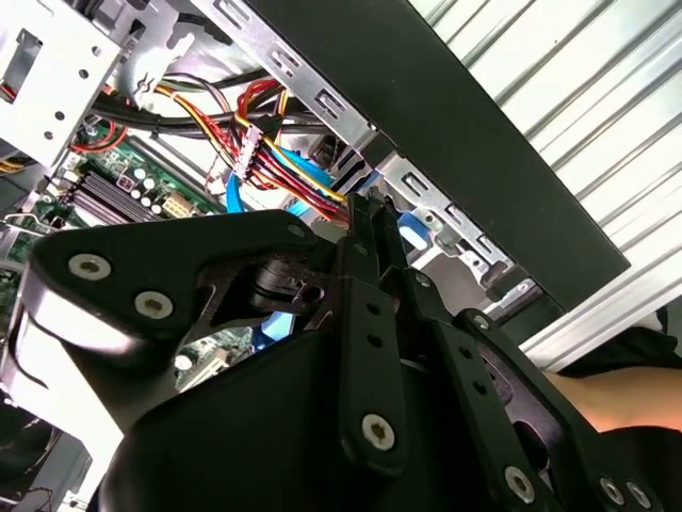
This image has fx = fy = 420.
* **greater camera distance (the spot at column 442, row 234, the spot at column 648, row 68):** The spot at column 648, row 68
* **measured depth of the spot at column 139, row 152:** 12.5 inches
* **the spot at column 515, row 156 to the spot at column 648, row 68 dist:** 9.6 inches
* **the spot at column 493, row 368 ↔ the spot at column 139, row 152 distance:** 11.8 inches
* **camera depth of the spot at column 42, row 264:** 2.6 inches
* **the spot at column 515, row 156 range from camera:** 6.4 inches
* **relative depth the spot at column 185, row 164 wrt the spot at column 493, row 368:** 8.5 inches
